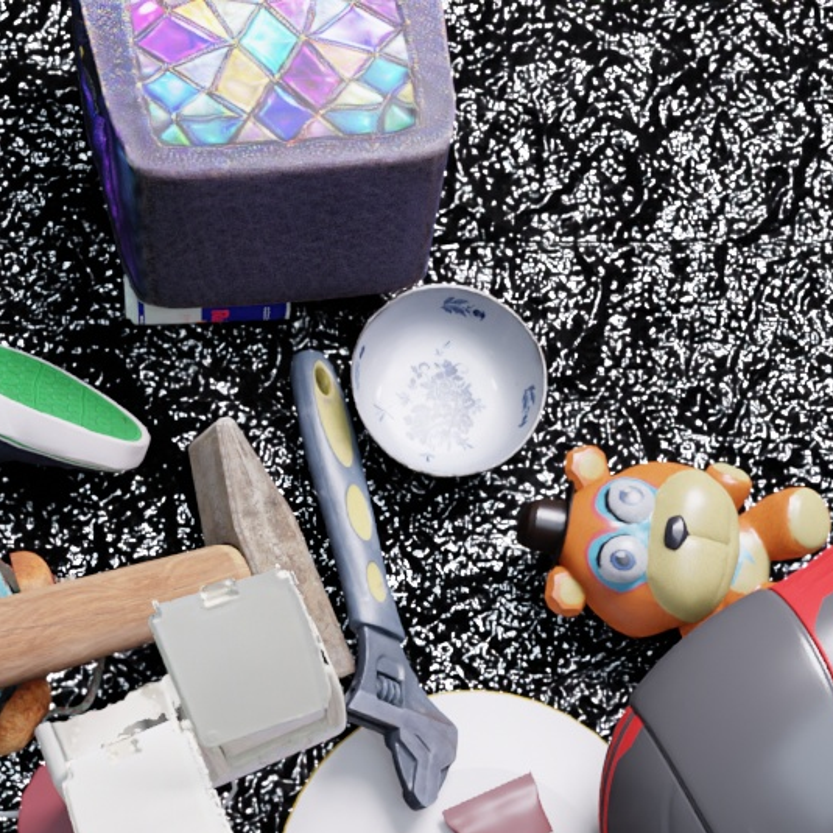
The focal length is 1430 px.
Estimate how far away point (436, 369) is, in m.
0.81
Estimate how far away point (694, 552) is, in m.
0.77
